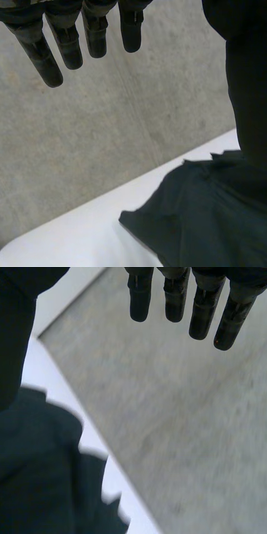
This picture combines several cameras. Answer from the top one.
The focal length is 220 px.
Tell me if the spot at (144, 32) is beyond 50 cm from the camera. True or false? true
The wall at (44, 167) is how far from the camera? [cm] 67.9 cm
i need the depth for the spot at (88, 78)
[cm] 67.5 cm
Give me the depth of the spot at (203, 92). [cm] 78.5 cm
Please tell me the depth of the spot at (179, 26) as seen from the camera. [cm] 72.7 cm
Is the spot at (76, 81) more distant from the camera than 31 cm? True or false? true
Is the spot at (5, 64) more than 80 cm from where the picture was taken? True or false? false
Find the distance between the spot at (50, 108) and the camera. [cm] 65.9 cm
